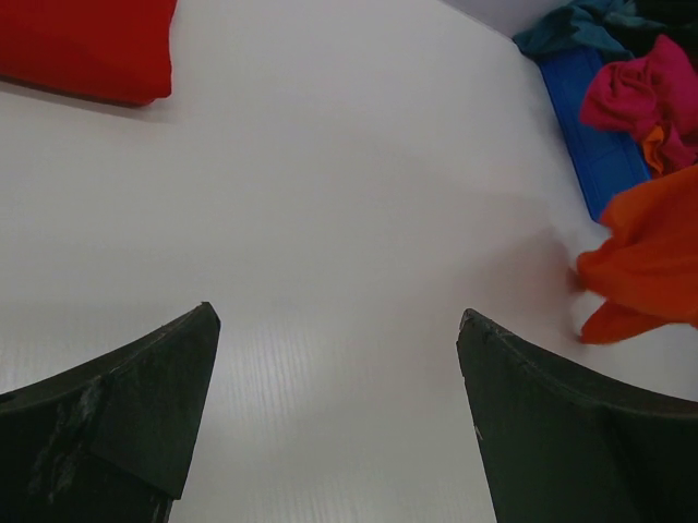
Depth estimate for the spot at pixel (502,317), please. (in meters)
0.398 meters.
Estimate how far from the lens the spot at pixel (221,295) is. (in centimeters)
25.7 centimeters.
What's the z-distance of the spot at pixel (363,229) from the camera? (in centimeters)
34.2 centimeters.
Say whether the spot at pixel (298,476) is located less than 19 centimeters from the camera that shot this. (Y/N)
N.
